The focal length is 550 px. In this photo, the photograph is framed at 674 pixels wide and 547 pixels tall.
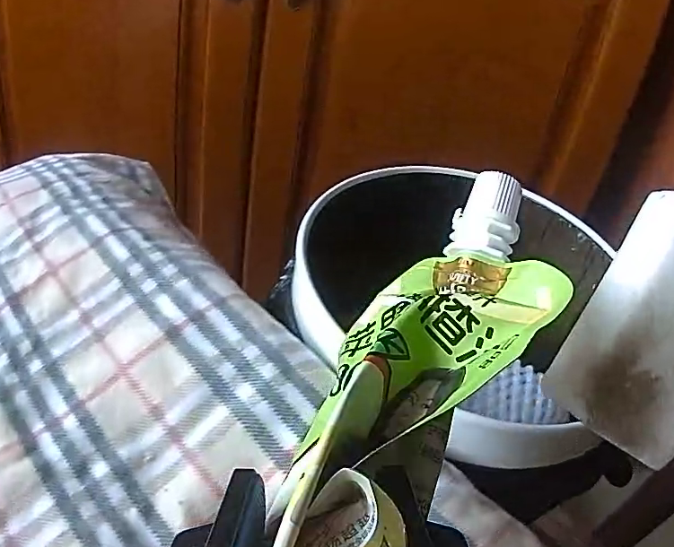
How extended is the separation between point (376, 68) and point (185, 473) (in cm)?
54.4

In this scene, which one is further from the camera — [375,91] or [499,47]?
[375,91]

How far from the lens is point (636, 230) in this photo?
0.487 feet

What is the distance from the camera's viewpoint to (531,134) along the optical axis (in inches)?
25.28

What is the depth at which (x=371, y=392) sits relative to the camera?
115 millimetres

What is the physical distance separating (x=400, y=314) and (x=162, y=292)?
14.9 centimetres

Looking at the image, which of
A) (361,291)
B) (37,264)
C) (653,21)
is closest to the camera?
(37,264)

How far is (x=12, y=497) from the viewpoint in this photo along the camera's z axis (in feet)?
0.547

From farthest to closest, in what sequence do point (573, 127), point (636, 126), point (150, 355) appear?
point (636, 126)
point (573, 127)
point (150, 355)

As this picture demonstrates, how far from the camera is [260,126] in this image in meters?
0.678

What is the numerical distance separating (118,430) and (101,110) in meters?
0.601

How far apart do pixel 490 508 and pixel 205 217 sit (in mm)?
653

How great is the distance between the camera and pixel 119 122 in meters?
0.688

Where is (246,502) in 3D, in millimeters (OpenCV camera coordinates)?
(-16, 41, 92)

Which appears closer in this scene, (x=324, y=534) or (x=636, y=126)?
(x=324, y=534)

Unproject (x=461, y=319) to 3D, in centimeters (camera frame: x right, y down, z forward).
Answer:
(3.0, 1.1, 13.1)

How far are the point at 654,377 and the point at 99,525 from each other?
19.0 centimetres

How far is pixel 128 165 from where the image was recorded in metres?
0.382

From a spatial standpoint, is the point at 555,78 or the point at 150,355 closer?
the point at 150,355

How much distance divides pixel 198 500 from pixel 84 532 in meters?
0.044

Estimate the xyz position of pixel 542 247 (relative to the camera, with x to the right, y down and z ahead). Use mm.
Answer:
(138, -20, 355)

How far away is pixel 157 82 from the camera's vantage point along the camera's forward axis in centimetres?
64.9

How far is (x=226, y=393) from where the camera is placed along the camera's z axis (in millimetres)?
211
